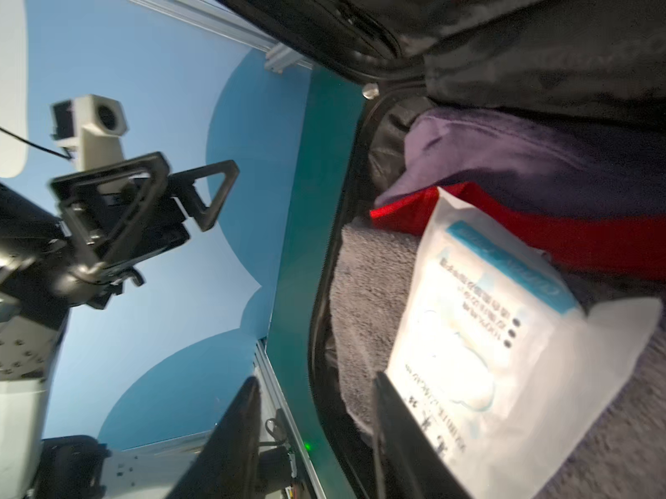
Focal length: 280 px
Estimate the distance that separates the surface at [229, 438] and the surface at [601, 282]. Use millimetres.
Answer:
It's about 163 millimetres.
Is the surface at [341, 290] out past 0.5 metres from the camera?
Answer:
No.
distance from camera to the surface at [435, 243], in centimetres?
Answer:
It's 14.9 centimetres away.
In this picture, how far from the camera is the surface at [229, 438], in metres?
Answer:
Depth: 0.067 metres.
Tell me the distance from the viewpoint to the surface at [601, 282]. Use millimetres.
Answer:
Around 138 millimetres.
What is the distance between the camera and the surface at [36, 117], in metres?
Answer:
It's about 0.453 metres away.
